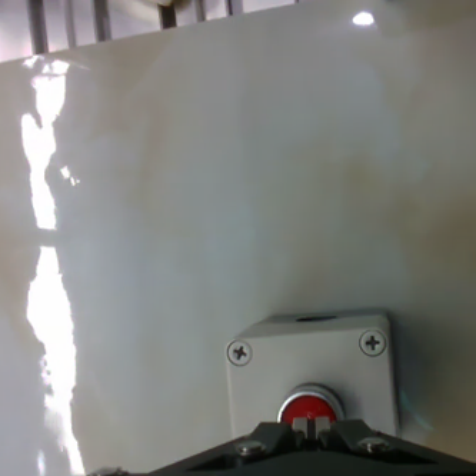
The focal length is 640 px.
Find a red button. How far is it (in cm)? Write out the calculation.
Position in the image: (313, 406)
Endpoints: (284, 409), (330, 408)
Size in pixels = sqrt((330 - 284)**2 + (409 - 408)**2) = 46 px
Physical size ~ 1.9 cm
Distance = focal length * physical size / size in pixels = 640 * 1.9 / 46 = 26.4 cm
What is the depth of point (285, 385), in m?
0.281
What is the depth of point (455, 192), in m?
0.354
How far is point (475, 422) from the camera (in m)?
0.354
